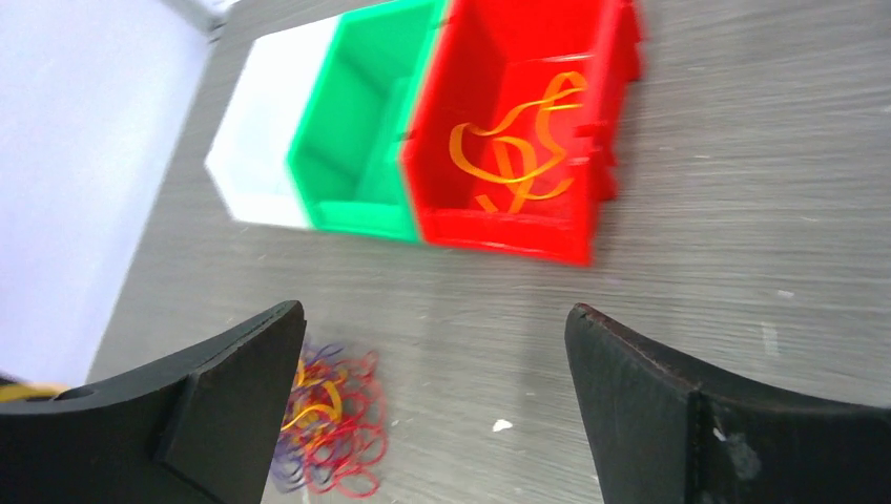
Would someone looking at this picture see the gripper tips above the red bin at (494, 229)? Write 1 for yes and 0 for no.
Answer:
0
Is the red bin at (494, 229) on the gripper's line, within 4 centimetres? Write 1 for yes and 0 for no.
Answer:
0
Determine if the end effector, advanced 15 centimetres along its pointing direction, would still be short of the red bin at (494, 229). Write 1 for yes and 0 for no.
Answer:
0
